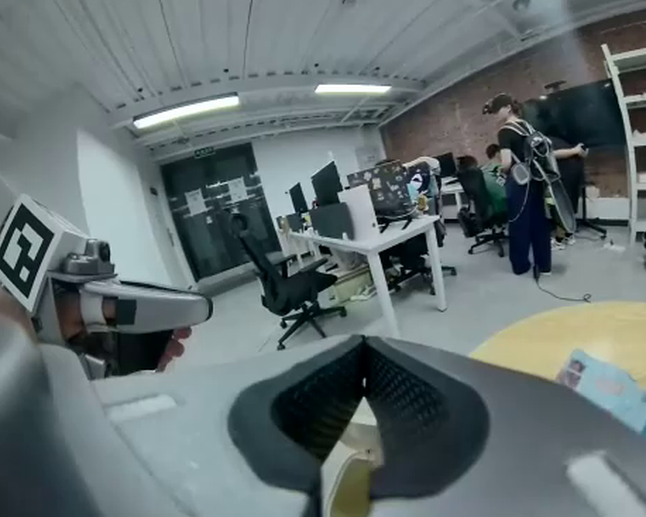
| nearer to lens (the point at (171, 175) / the point at (260, 260)) | The point at (260, 260). |
| farther object (the point at (241, 263) | the point at (292, 71)) | The point at (241, 263). |
| closer to viewer the point at (358, 325) vs the point at (351, 150) | The point at (358, 325). |
| the point at (380, 215) depth value | 133 centimetres. |
